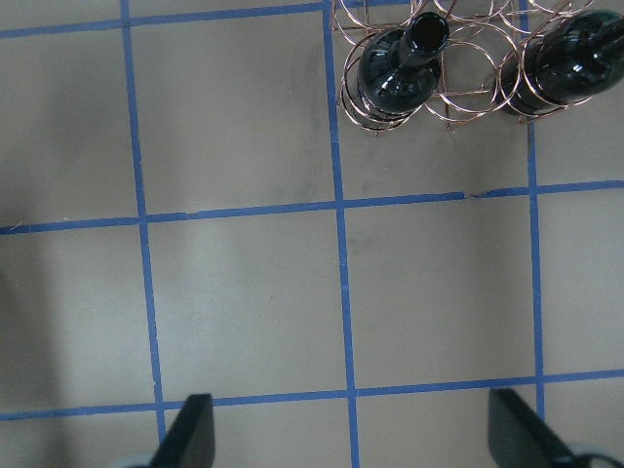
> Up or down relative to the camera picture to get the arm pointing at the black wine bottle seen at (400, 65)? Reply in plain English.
Needs to go up.
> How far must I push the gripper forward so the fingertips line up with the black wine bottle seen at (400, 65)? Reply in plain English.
About 211 mm, forward only.
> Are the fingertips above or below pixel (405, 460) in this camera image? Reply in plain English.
In the camera image, the fingertips are above pixel (405, 460).
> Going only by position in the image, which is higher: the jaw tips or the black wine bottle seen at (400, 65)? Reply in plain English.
The black wine bottle seen at (400, 65) is higher in the image.
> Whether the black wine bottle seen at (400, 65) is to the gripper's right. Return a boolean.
true
